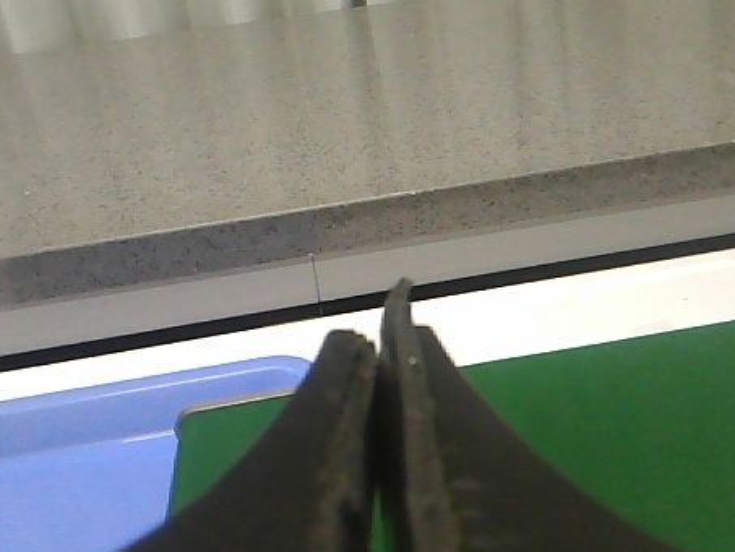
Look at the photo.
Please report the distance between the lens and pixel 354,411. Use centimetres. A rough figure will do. 9 centimetres.
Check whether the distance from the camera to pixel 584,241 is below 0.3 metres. No.
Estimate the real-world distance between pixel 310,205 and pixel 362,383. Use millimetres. 474 millimetres.
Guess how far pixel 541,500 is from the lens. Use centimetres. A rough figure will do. 7 centimetres.
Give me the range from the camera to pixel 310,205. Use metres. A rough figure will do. 0.57 metres.
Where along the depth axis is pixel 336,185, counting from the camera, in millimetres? 595 millimetres.
